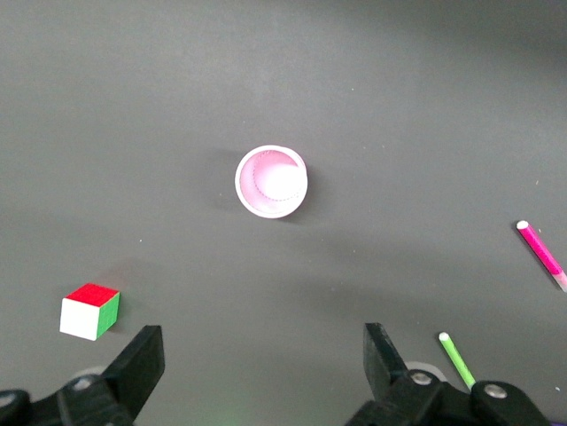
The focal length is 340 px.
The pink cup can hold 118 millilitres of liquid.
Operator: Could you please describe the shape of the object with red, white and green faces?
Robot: It is shaped like a cube.
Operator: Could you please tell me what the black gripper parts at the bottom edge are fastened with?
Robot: Metal screws, it seems
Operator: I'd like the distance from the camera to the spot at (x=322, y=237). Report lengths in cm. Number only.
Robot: 54
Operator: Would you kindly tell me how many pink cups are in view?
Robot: There is one pink cup in view.
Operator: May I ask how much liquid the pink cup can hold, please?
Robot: The pink cup can hold 118 millilitres of liquid.
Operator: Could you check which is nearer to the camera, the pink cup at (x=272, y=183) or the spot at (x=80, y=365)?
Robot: pink cup at (x=272, y=183)
